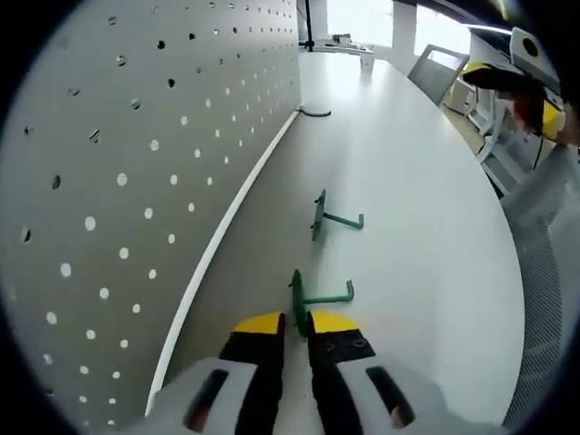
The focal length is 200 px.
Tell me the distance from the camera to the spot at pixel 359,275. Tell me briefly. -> It's about 13.5cm away.
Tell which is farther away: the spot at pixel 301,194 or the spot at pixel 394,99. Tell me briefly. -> Probably the spot at pixel 394,99.
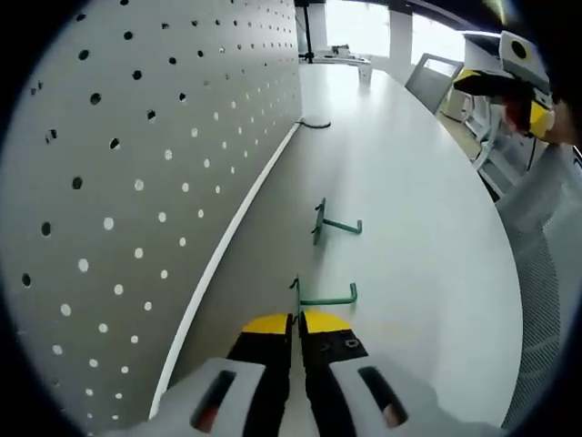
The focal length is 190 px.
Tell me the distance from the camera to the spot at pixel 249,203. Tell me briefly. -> It's about 19.9cm away.
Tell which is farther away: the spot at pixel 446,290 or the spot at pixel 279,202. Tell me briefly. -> Probably the spot at pixel 279,202.
